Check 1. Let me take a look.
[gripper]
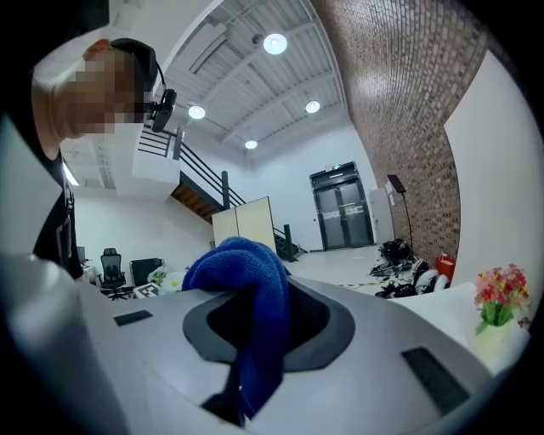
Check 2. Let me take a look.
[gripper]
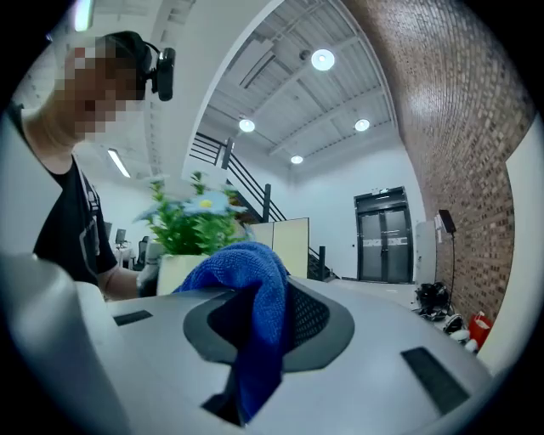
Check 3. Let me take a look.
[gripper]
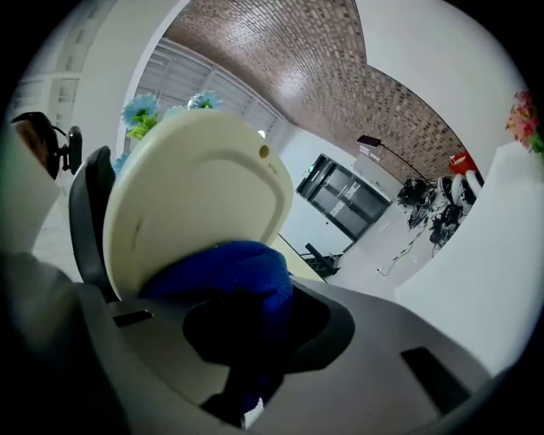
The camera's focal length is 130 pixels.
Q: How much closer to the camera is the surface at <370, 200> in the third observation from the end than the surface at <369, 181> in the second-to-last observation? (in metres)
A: 0.69 meters
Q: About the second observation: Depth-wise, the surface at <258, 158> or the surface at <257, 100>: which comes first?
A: The surface at <257, 100>
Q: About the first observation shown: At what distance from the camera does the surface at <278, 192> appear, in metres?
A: 6.31 meters
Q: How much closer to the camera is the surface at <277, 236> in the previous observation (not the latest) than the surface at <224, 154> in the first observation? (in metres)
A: 3.00 meters
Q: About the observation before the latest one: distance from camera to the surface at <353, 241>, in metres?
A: 4.58 meters
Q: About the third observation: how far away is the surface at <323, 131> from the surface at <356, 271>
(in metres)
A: 4.55 meters
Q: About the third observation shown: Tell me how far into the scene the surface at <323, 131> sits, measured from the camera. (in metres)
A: 3.89 meters
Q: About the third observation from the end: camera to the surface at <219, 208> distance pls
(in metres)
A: 4.01 meters
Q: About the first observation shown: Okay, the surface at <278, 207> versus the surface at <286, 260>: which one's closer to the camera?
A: The surface at <286, 260>
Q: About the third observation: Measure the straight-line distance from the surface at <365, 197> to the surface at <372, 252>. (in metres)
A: 2.51 meters
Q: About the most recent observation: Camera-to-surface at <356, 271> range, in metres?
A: 2.74 meters
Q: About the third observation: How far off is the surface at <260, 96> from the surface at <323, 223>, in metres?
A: 5.66 meters
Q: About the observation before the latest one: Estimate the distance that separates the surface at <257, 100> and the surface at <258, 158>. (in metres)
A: 2.66 meters
